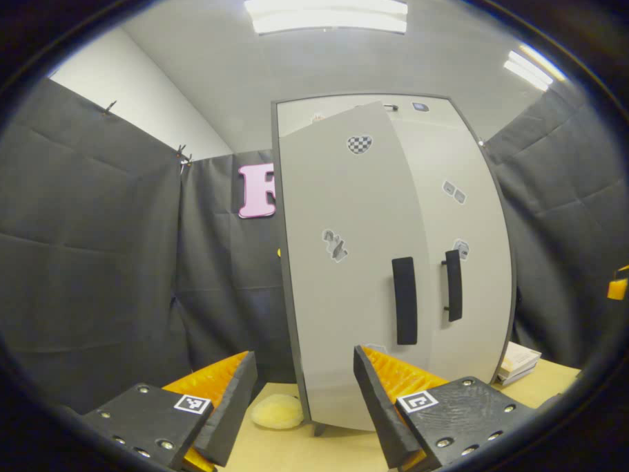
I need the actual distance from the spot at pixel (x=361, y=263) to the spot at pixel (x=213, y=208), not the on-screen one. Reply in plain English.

Roughly 98.4 cm.

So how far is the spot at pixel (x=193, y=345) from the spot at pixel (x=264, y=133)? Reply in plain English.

Looks like 343.1 cm.

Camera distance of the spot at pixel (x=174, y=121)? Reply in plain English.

The camera is 181.3 cm from the spot at pixel (x=174, y=121).

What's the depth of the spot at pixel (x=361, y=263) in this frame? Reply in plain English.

About 39.4 cm from the camera.

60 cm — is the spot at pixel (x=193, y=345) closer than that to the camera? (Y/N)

N

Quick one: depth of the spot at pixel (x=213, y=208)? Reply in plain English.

110.7 cm, roughly.

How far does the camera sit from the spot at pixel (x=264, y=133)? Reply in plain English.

The depth is 317.7 cm.

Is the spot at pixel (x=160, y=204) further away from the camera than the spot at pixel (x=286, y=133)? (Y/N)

Y

